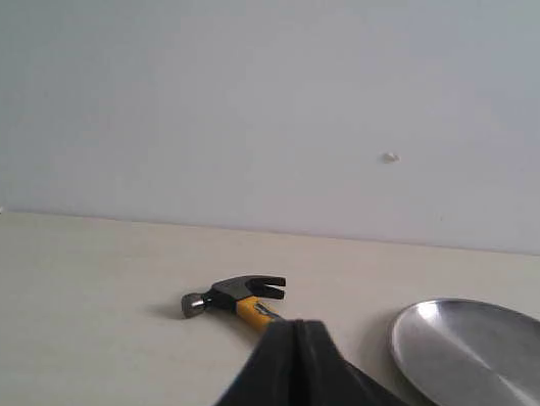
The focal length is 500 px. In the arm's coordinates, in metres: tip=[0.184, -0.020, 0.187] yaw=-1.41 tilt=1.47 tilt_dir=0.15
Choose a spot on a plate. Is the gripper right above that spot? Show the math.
Plate: at (501, 369)
Spot straight below the gripper: below the picture
Gap right in the picture ≈ 0.217 m
Gap up in the picture ≈ 0.270 m
Picture right, in the arm's axes = (cos(yaw), sin(yaw)) = (cos(-1.41), sin(-1.41)) = (0.160, -0.987)
Picture up, in the arm's axes = (-sin(yaw), cos(yaw)) = (0.987, 0.160)
Move = gap right · picture right + gap up · picture up = 0.217 · (0.160, -0.987) + 0.270 · (0.987, 0.160) = (0.301, -0.171) m
Goal = tip + move = (0.184, -0.020) + (0.301, -0.171) = (0.485, -0.191) m
Length of the move = √(0.301² + (-0.171)²) = 0.346 m
Lined up (within 0.02 m)? 0.346 ≥ 0.02, so no
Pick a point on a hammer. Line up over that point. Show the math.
Hammer: at (236, 297)
Spot straight below the gripper: below the picture
Gap right in the picture ≈ -0.039 m
Gap up in the picture ≈ 0.329 m
Picture right, in the arm's axes = (cos(yaw), sin(yaw)) = (cos(-1.41), sin(-1.41)) = (0.160, -0.987)
Picture up, in the arm's axes = (-sin(yaw), cos(yaw)) = (0.987, 0.160)
Move = gap right · picture right + gap up · picture up = -0.039 · (0.160, -0.987) + 0.329 · (0.987, 0.160) = (0.318, 0.091) m
Goal = tip + move = (0.184, -0.020) + (0.318, 0.091) = (0.502, 0.071) m
Length of the move = √(0.318² + 0.091²) = 0.331 m
Lined up before moving (within 0.02 m)? 0.331 ≥ 0.02, so no
